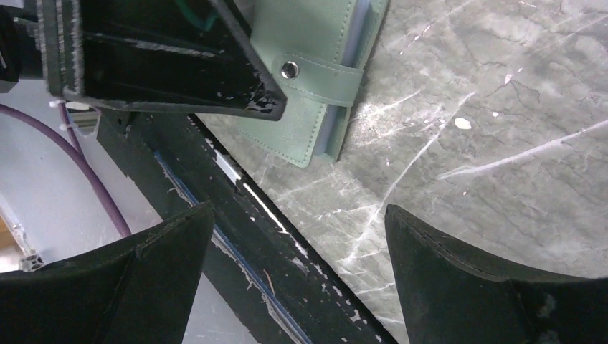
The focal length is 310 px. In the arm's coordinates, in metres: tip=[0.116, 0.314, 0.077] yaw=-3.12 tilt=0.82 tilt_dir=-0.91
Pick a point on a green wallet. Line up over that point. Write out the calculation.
Green wallet: at (313, 35)
Spot straight below the gripper: (356, 178)
Error right in the picture ≈ -0.022 m
Error up in the picture ≈ 0.086 m
Picture right, in the arm's axes = (cos(yaw), sin(yaw)) = (cos(-3.12), sin(-3.12)) = (-1.000, -0.022)
Picture up, in the arm's axes = (-sin(yaw), cos(yaw)) = (0.022, -1.000)
Move = error right × picture right + error up × picture up = -0.022 × (-1.000, -0.022) + 0.086 × (0.022, -1.000) = (0.024, -0.086) m
New position = tip + move = (0.116, 0.314) + (0.024, -0.086) = (0.140, 0.228) m
Distance to move = √(0.024² + (-0.086)²) = 0.089 m
Lined up to begin with (within 0.02 m)? 0.089 ≥ 0.02, so no
